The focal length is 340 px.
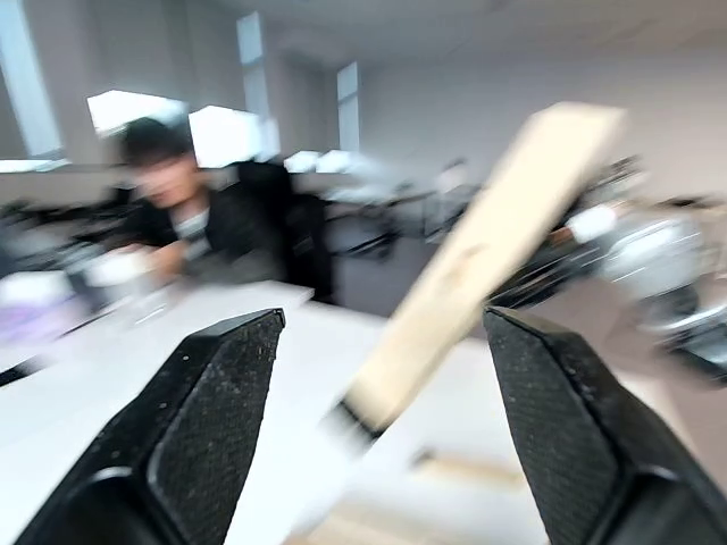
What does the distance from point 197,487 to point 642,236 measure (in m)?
0.307

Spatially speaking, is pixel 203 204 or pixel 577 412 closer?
pixel 577 412

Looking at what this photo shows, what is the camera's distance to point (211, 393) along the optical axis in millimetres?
62

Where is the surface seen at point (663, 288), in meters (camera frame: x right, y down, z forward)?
(0.226, -0.004, 0.268)

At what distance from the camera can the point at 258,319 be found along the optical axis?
0.276 ft

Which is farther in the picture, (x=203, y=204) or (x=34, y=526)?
(x=203, y=204)

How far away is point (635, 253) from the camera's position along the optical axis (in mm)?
255

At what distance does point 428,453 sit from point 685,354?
0.284 m

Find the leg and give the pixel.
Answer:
(477, 274)

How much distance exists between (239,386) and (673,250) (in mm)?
312

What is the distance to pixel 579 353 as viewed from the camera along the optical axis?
0.210 feet

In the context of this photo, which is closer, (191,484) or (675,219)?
(191,484)

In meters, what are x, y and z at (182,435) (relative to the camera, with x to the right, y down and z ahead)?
(-0.030, 0.022, 0.054)

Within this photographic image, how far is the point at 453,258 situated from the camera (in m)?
0.189

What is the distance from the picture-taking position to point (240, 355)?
0.243ft

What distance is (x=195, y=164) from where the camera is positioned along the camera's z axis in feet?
3.098

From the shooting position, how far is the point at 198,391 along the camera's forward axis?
5.9 cm

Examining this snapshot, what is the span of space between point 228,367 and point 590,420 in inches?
2.55
